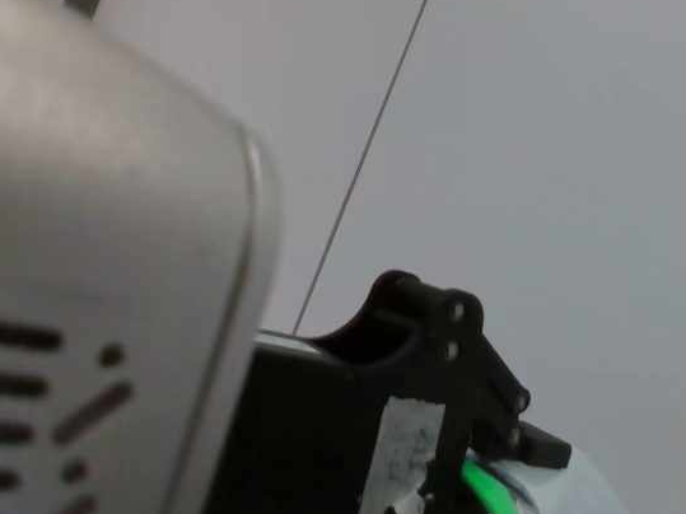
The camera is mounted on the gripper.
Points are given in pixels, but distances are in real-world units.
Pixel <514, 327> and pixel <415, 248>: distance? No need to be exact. It's about 9 centimetres.
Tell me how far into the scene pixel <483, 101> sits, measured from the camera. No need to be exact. It's roughly 53 centimetres from the lens.
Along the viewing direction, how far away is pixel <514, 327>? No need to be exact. About 50 centimetres from the camera.
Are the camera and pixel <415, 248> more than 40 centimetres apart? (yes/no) Yes
